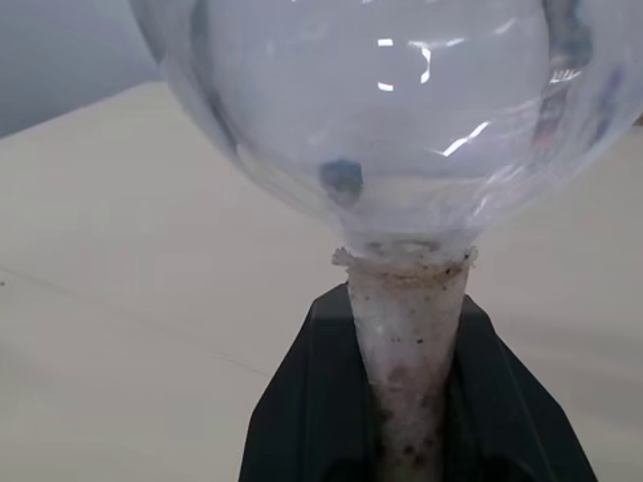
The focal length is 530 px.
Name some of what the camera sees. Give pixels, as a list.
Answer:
- bowl (430, 66)

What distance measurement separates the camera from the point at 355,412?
2.37 inches

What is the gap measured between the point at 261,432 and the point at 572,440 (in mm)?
36

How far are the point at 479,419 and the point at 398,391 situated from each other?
1.0 centimetres

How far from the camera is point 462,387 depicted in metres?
0.06

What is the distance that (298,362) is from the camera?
0.225 feet

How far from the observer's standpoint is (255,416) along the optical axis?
0.06 meters

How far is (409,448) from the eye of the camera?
0.07 metres

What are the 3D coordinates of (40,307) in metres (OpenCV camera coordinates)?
(-0.151, 0.036, 0.281)

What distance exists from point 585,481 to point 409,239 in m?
0.03

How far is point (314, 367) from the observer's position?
6.6 cm

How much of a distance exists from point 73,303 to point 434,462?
26.0 cm

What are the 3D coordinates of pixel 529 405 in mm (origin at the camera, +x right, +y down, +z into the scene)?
(25, 20, 62)

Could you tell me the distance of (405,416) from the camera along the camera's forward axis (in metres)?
0.07

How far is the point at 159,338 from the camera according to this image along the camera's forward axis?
0.24 meters
